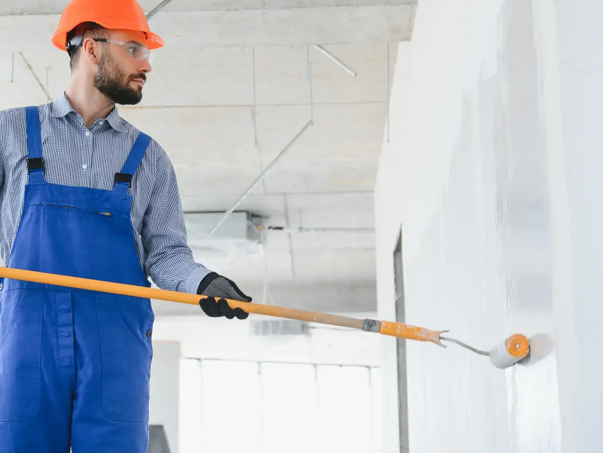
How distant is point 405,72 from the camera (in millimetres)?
4372

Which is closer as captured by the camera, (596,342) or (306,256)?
(596,342)

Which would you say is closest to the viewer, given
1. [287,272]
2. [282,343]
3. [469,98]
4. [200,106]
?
[469,98]

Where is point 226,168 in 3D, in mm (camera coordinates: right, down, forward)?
(-544, -419, 7239)

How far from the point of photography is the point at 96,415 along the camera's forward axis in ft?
6.20

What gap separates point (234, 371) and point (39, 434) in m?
13.6

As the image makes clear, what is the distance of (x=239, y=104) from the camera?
6.04m

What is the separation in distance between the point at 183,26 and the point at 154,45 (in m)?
1.77

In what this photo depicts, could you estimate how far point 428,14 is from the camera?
3.48 metres

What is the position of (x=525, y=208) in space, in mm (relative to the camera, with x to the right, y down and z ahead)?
(411, -34, 1787)

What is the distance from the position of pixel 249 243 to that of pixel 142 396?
615 cm

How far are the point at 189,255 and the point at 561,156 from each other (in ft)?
3.06

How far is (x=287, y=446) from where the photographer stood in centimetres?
1568

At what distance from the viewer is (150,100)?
5.90 m

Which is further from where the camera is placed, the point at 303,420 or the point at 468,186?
the point at 303,420

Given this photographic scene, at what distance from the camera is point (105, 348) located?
191cm

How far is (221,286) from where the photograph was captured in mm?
2039

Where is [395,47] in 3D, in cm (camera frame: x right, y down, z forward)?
(47, -90, 499)

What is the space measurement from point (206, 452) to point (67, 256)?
1339cm

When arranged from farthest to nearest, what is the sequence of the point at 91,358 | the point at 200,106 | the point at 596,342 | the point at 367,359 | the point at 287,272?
the point at 367,359, the point at 287,272, the point at 200,106, the point at 91,358, the point at 596,342

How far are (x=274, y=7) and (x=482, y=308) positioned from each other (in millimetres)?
2139

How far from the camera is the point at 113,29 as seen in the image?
216 cm

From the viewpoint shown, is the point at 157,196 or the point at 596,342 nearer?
the point at 596,342
